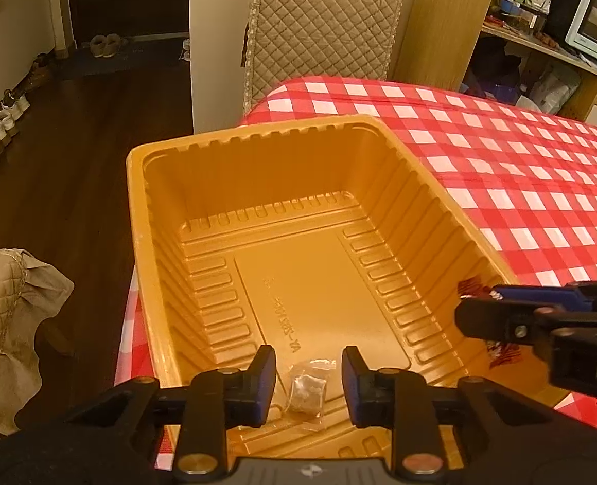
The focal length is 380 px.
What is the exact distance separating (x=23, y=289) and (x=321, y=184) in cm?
71.5

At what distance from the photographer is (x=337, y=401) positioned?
22.7 centimetres

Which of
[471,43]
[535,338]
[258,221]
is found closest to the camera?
[535,338]

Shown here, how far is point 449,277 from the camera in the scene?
10.29 inches

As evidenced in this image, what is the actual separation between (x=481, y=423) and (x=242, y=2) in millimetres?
1307

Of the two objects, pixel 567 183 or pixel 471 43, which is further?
pixel 471 43

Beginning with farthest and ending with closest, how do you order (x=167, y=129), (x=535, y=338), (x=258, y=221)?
(x=167, y=129)
(x=258, y=221)
(x=535, y=338)

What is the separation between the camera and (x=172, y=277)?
0.748ft

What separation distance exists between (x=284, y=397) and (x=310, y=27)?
1019 millimetres

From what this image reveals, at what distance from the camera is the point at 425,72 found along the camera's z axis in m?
1.104

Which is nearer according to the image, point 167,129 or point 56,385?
point 56,385

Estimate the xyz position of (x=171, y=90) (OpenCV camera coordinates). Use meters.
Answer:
(-0.709, -0.849, 1.940)

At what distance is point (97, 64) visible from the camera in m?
2.154

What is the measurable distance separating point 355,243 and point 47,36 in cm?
291.3

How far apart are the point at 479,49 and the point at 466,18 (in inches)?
16.08

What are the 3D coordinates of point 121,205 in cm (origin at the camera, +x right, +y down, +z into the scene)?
(-66.3, -14.2, 133.1)

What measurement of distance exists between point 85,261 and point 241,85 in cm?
82.0

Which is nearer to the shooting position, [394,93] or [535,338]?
[535,338]

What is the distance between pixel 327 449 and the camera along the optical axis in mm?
206

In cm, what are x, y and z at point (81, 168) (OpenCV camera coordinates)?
(-94.0, -33.0, 145.9)

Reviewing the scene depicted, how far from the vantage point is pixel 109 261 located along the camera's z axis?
45.74 inches

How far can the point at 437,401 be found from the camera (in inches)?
3.39

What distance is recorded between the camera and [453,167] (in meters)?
0.408
